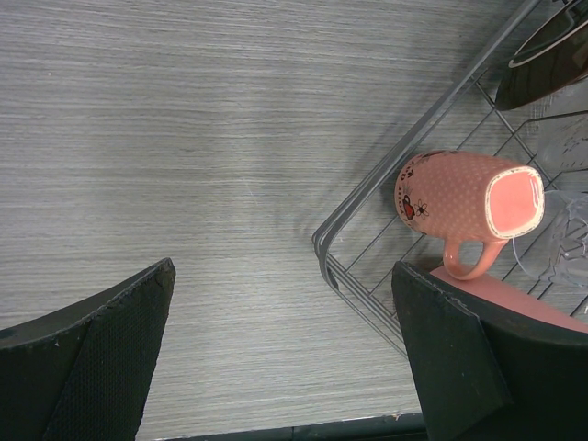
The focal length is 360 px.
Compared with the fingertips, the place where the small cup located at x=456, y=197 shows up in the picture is higher.
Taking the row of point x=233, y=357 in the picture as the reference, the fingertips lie above it.
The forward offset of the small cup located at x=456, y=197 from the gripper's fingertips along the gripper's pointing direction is 3.0 inches.
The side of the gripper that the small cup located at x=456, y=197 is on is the right.
